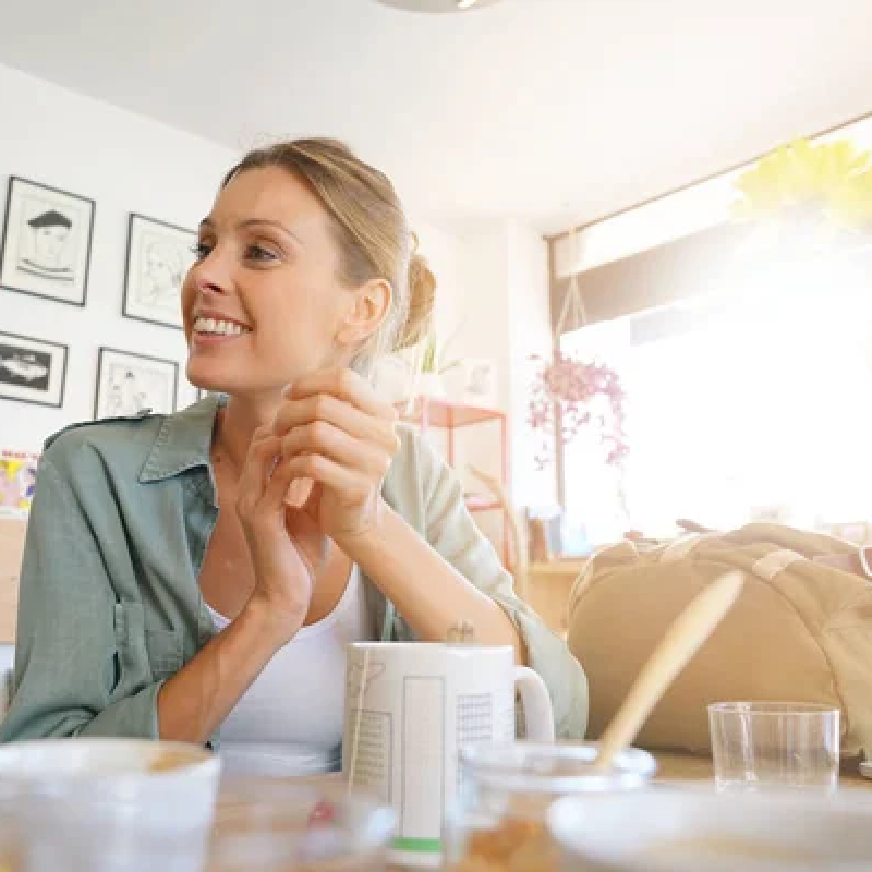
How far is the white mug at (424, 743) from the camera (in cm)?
49.1
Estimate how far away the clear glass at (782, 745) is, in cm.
65.6
